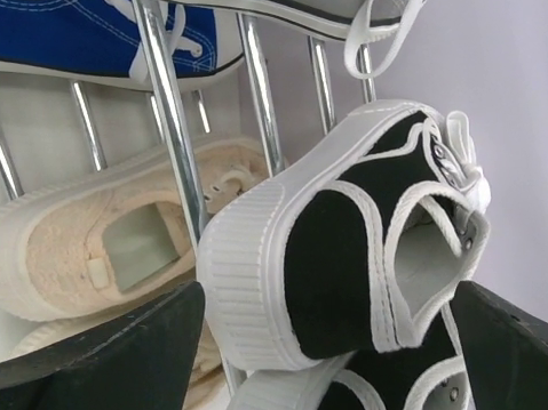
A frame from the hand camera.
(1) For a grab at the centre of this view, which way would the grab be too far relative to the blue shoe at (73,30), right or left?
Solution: Right
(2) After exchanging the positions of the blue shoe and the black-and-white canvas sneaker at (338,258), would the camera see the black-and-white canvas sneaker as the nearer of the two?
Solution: No
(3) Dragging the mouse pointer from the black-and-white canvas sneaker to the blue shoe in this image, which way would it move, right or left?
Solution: Left
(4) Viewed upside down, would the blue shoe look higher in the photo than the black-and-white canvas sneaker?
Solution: No
